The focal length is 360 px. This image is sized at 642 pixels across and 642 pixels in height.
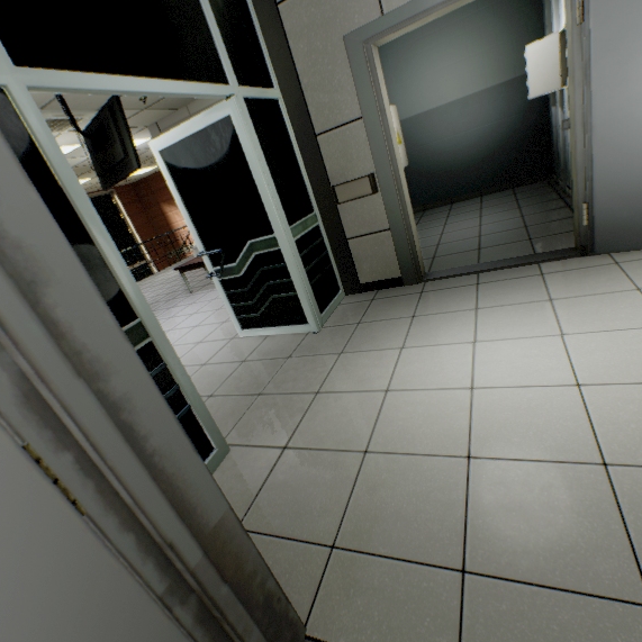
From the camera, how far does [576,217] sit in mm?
2958

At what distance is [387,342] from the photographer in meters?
2.79

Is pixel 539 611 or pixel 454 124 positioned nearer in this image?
pixel 539 611

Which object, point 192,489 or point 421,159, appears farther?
point 421,159

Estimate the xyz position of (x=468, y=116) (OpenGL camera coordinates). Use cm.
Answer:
(244, 337, -593)

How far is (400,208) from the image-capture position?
11.0 feet

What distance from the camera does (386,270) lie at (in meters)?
3.75

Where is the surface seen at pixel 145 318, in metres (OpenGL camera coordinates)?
(-0.87, 0.01, -1.82)

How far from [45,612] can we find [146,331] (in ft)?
4.63

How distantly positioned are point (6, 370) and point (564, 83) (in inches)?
194

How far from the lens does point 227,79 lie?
2.68 meters

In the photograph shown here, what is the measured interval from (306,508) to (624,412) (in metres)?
1.48

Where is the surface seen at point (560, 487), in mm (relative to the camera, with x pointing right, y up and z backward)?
(921, -639, -1347)

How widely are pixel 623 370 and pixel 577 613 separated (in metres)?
1.23

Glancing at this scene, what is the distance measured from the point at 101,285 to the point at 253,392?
1386mm

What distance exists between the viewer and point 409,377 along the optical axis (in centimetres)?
229

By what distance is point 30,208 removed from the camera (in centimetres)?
65

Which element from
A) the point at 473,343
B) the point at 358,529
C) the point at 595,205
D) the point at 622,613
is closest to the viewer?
the point at 622,613

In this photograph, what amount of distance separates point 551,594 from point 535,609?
0.07 m

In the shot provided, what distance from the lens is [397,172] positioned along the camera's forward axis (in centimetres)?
325

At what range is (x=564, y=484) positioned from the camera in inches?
53.3

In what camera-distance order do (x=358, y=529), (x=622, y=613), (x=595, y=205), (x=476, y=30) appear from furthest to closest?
1. (x=476, y=30)
2. (x=595, y=205)
3. (x=358, y=529)
4. (x=622, y=613)
